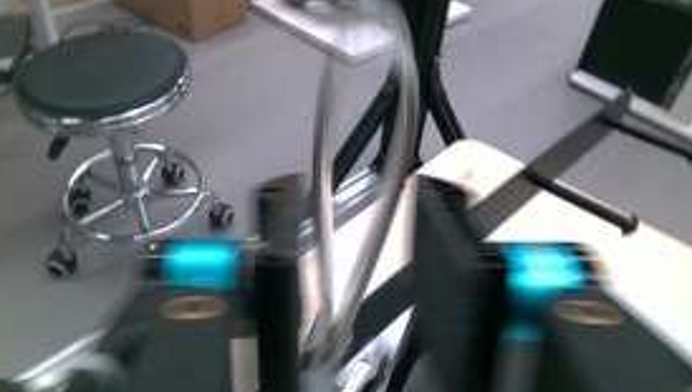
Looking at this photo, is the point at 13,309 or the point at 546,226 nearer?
the point at 546,226

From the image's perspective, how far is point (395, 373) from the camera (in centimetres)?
31.8

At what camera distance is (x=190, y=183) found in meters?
1.357

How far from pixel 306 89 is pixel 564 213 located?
1.399 meters

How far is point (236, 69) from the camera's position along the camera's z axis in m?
1.897

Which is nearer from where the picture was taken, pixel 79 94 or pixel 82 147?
pixel 79 94

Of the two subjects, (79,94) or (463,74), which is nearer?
(79,94)

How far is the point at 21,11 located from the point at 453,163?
6.717 ft

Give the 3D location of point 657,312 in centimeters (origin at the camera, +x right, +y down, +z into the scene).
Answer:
(24.4, 9.1, 44.8)

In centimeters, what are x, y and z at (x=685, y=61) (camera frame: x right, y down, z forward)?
(105.1, -41.7, 177.6)

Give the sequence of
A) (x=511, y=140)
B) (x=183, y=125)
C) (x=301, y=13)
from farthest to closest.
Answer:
(x=301, y=13) → (x=511, y=140) → (x=183, y=125)

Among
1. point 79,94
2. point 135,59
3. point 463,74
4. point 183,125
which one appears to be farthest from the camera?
point 463,74

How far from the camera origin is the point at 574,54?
2231 mm

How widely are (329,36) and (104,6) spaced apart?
97.9cm

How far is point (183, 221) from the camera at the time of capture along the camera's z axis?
3.867ft

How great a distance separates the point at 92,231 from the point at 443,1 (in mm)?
923

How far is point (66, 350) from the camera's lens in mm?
1044

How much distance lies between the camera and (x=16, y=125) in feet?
5.067

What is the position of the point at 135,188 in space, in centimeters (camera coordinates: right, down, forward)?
(-46.0, -1.7, 116.2)

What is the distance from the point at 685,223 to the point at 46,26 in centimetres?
184.7

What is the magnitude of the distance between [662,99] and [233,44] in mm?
1489

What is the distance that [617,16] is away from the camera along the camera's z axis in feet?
6.121

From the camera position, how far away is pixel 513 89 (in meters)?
1.992
